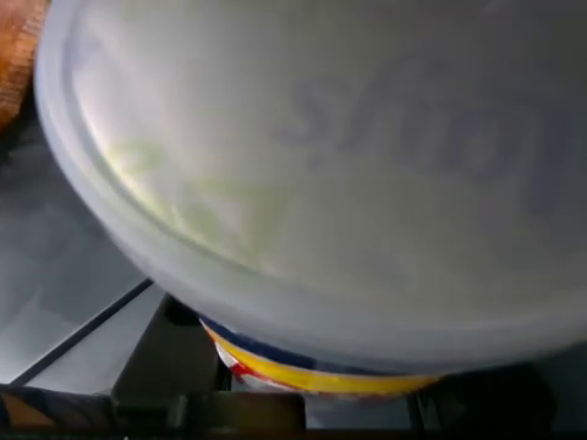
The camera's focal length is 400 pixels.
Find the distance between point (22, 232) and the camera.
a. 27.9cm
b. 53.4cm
a
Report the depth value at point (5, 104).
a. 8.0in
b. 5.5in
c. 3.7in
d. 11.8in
d
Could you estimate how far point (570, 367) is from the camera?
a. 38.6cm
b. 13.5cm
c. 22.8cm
c
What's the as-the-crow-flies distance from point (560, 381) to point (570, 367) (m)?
0.011m
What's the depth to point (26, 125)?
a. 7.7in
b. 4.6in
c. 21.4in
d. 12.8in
d
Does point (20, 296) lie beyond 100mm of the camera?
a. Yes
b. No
a
